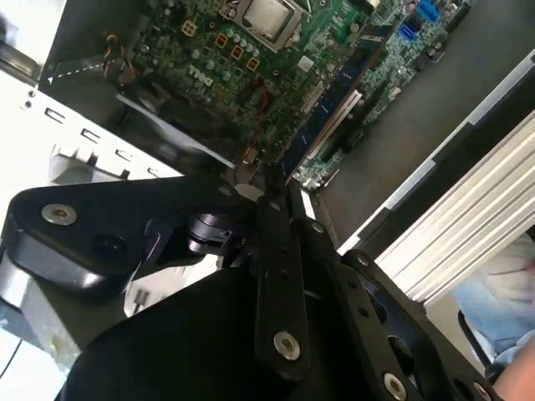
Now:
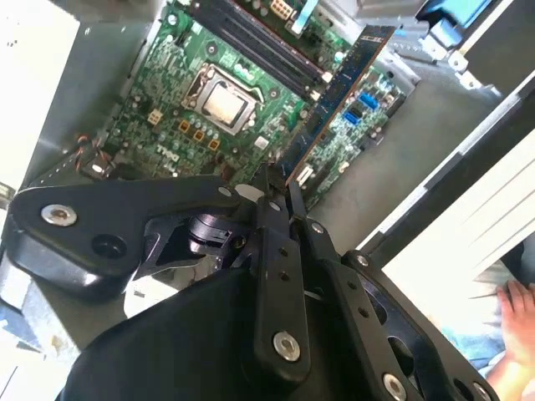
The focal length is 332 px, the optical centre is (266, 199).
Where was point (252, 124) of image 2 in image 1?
[296, 39]
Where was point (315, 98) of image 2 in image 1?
[372, 3]
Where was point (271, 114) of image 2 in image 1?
[318, 29]
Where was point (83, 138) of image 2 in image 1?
[112, 37]
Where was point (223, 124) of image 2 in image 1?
[265, 39]
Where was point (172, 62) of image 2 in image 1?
out of view
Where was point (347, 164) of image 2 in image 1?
[398, 90]
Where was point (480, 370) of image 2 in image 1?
[505, 352]
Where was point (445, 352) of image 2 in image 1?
on the gripper
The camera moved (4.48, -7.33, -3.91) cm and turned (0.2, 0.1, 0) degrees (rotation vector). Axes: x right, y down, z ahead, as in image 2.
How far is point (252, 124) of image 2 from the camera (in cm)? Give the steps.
In image 1: (296, 39)
Lens distortion: small
Corrected for the turn = (296, 39) rotated by (-0.2, -0.1, 0) degrees = (295, 40)
Shift in y = 40 − 124 = -84 px
Pixels from centre = 40 − 199 = -159 px
Depth = (focal length × move down − pixels from centre × move ahead) ÷ shift = (332 × (-7.33) − (-159) × (-3.91)) ÷ (-84) = (-2433.56 − 621.69) ÷ (-84) = -3055.25 ÷ (-84) = 36.4 cm
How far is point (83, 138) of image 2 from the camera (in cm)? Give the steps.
In image 1: (112, 37)
Lens distortion: small
Corrected for the turn = (112, 37) rotated by (-0.2, -0.1, 0) degrees = (112, 38)
Shift in y = 38 − 138 = -100 px
Pixels from centre = 38 − 199 = -161 px
Depth = (focal length × move down − pixels from centre × move ahead) ÷ shift = (332 × (-7.33) − (-161) × (-3.91)) ÷ (-100) = (-2433.56 − 629.51) ÷ (-100) = -3063.07 ÷ (-100) = 30.6 cm
